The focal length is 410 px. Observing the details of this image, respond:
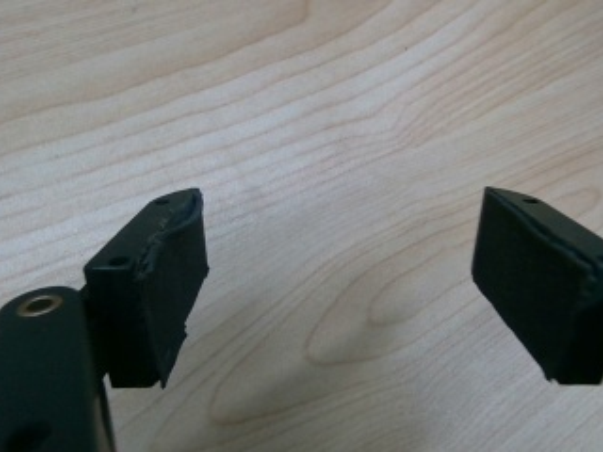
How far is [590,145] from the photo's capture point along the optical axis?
0.16 meters

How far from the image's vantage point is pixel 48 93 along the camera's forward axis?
14.3 centimetres

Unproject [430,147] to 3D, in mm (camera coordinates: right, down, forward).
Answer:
(48, -29, 151)

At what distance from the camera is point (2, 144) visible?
13.4cm

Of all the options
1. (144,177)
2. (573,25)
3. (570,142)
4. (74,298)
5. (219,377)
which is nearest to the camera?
(74,298)

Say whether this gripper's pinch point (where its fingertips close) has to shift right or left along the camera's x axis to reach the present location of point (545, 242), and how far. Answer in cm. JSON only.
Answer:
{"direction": "right", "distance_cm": 3.3}

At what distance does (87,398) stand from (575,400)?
0.431 ft

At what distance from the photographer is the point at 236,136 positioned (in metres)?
0.14

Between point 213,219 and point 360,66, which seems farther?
point 360,66

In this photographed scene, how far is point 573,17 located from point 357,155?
0.14 m

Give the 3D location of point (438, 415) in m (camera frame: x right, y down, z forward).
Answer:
(0.039, 0.053, 0.114)

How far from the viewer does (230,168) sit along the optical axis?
0.14 meters

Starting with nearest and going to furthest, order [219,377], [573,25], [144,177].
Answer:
[219,377]
[144,177]
[573,25]

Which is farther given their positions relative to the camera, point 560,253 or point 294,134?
point 294,134

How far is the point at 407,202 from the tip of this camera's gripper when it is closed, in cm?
3.9

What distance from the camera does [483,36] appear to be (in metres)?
0.18

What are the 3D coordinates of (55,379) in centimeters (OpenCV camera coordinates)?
(-3.2, 2.0, 5.4)

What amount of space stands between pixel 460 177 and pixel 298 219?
0.06 meters

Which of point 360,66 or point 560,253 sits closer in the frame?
point 560,253

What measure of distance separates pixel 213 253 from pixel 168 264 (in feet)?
0.15

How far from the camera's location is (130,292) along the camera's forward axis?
0.228 feet

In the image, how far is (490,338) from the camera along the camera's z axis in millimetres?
124

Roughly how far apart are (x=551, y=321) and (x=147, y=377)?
0.07m

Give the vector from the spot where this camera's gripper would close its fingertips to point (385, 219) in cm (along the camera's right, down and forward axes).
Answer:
(1.5, -0.4, 2.6)

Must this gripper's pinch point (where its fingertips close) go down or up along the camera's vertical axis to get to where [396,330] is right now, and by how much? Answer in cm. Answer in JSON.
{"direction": "down", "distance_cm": 2.9}

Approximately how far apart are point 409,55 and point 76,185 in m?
0.14

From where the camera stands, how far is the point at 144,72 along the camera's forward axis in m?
0.15
